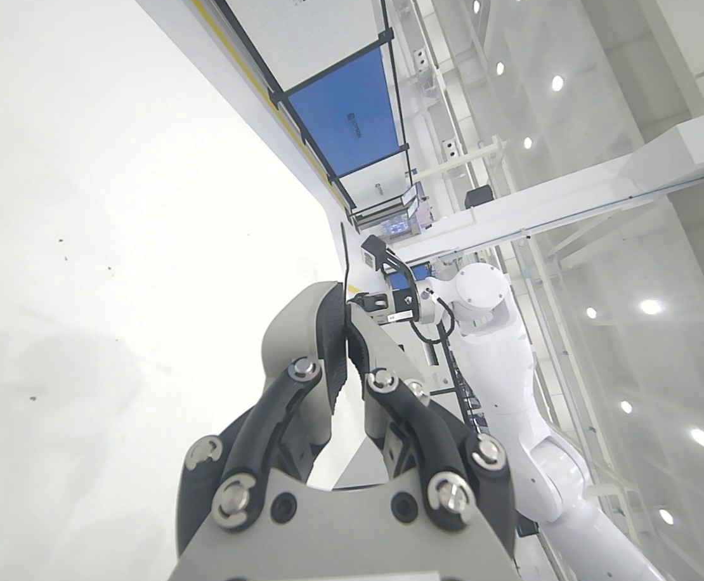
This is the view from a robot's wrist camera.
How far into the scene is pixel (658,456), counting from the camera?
3.30 m

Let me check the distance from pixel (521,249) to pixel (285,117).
3.95 m

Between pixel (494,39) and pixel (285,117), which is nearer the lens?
Pixel (285,117)

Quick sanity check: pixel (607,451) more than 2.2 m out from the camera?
Yes

